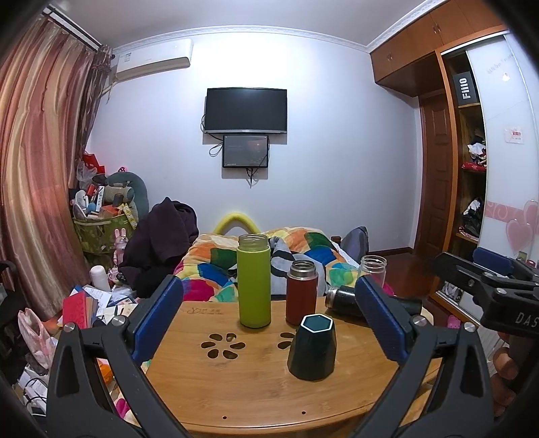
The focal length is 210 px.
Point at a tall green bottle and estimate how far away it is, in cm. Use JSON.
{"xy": [253, 248], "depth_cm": 35.6}
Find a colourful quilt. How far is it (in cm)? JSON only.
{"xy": [202, 271], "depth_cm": 80.9}
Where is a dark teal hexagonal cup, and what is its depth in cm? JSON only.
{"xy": [313, 348], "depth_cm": 23.1}
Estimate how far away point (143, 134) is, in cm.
164.4
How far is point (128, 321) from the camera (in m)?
0.066
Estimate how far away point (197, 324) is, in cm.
37.0
